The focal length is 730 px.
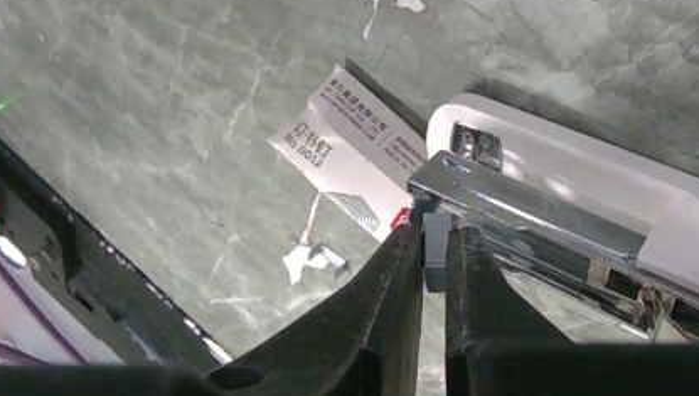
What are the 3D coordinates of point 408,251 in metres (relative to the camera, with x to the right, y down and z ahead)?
(0.010, 0.009, 0.122)

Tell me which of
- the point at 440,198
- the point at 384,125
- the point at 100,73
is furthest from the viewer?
the point at 100,73

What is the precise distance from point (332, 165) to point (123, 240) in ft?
0.75

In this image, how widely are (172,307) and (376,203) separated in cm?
23.4

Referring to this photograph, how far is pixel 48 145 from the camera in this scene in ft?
1.29

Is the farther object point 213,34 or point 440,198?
point 213,34

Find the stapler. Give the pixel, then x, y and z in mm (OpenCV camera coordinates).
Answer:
(691, 248), at (66, 10, 135)

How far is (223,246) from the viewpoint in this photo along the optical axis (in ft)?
1.06

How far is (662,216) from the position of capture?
14.1 centimetres

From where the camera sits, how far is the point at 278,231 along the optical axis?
0.937 ft

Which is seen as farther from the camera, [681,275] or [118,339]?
[118,339]

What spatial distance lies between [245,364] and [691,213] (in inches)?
3.98

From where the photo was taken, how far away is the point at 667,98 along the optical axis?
0.14 metres

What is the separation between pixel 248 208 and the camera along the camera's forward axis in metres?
0.29

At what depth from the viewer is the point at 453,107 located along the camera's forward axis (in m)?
0.18

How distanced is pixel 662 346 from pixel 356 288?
75 millimetres

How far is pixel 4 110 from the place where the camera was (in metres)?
0.41

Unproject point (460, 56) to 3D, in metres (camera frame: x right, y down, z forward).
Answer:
(0.028, -0.035, 0.176)
